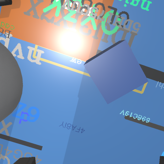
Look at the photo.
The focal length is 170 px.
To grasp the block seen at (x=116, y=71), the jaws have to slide right.
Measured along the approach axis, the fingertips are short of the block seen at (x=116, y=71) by 0.02 metres.
